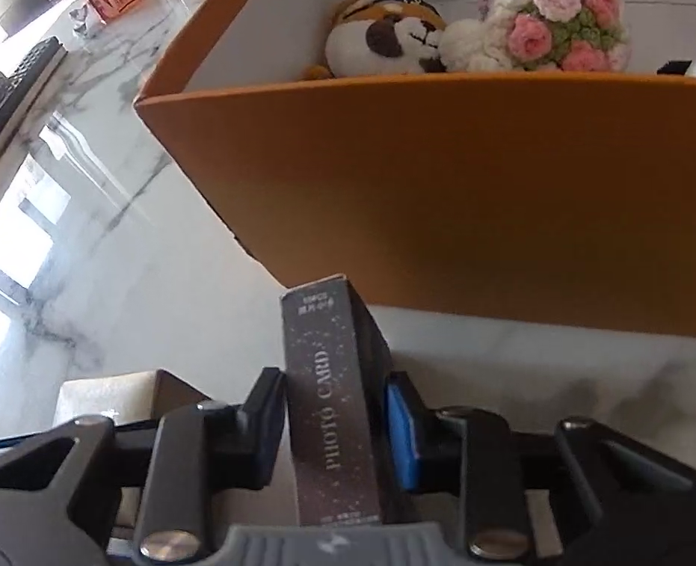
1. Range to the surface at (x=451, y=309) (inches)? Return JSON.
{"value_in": 8.3}
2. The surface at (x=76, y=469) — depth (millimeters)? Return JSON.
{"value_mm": 70}
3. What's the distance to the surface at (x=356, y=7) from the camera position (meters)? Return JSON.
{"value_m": 0.243}
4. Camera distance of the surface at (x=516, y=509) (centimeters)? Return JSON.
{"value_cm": 6.5}
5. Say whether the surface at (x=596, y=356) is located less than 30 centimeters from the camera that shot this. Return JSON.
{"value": true}
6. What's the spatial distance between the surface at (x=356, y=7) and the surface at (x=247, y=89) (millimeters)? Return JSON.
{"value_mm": 136}
